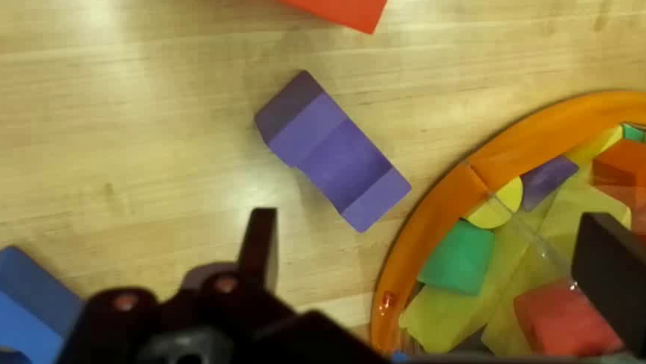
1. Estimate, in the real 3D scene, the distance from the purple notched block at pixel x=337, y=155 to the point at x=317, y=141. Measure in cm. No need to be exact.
~2 centimetres
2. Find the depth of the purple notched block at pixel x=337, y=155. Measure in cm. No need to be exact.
~28 centimetres
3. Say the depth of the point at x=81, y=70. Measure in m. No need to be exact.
~0.26 metres
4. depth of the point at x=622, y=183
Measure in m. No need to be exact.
~0.29 metres
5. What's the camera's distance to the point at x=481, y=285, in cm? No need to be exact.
~31 centimetres
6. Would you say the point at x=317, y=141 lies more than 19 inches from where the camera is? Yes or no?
no
